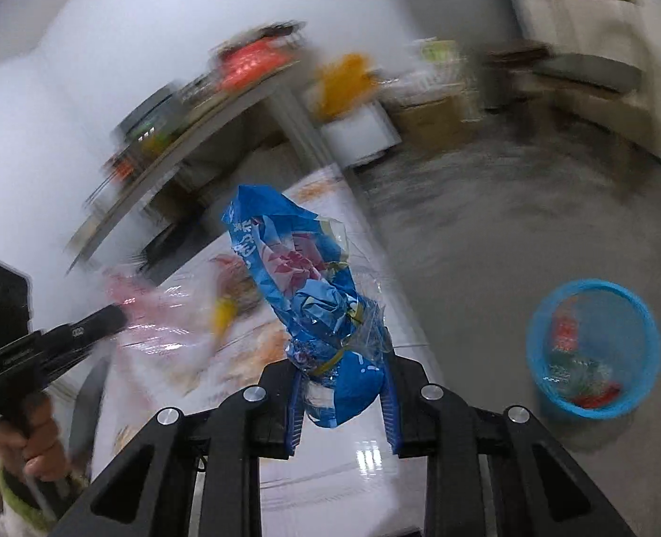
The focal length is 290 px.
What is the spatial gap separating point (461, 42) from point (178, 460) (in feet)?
5.79

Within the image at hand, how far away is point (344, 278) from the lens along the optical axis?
0.360 feet

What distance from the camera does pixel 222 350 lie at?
34.6cm

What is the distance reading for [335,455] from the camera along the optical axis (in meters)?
0.18

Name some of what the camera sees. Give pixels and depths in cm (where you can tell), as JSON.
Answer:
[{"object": "crumpled blue wrapper", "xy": [306, 287], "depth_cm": 10.0}, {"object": "round blue basket", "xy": [595, 407]}]

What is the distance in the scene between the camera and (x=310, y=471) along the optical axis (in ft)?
0.60

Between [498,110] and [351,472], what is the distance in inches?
68.78

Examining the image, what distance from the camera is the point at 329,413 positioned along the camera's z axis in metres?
0.10

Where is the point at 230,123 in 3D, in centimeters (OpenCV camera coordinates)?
(-61.0, -88.0, 153.7)

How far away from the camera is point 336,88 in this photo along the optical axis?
1444mm

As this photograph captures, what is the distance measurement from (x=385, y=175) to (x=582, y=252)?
3.423ft

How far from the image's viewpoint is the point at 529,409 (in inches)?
18.29

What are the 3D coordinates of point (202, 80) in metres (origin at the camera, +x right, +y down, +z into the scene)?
(-0.464, -0.672, 0.807)

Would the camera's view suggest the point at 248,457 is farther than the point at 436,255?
No

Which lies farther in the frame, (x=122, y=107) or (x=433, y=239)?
(x=122, y=107)

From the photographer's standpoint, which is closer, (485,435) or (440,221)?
(485,435)

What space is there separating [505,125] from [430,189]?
64.7cm

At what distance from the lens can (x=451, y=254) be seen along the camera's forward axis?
2.882 feet
